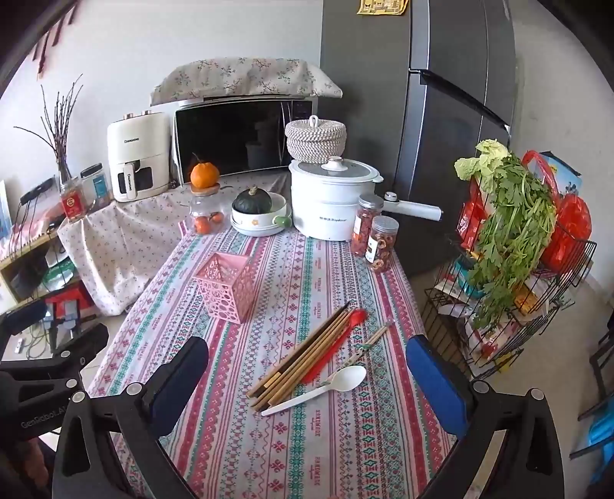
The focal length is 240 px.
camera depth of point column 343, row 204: 53 cm
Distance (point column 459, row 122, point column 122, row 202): 119 cm
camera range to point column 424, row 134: 54 cm
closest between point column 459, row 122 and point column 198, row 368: Point column 198, row 368
